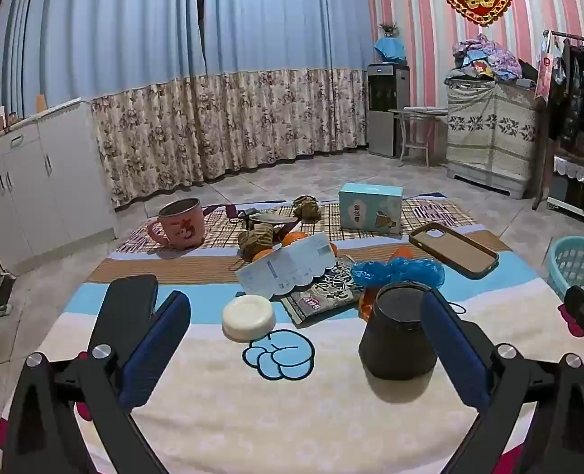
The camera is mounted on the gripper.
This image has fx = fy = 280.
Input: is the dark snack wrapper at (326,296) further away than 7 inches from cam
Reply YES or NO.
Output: YES
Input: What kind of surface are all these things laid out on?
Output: They are on a table with a cream, blue and brown surface.
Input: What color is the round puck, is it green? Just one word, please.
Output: White
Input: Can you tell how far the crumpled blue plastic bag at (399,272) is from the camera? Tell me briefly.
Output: In camera coordinates, the crumpled blue plastic bag at (399,272) has a depth of 11.2 inches.
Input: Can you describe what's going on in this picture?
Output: An assortment of household items, including a mug, a teal box and a black cylinder, is spread over a table in a room. Two dark gripper arms with blue pads reach in from the bottom corners. Patterned and plain blue curtains hang along the back.
